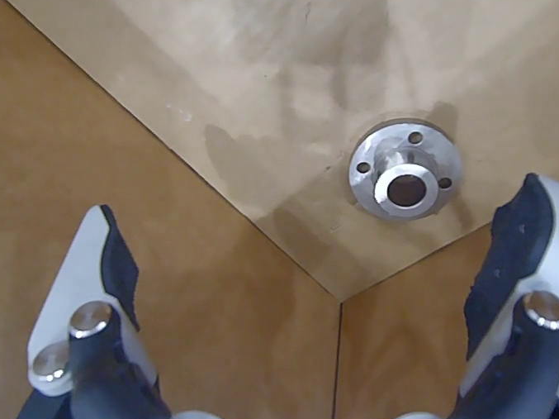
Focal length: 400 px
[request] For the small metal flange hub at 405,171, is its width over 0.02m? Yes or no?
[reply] yes
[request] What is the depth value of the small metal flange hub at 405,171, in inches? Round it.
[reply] 7in
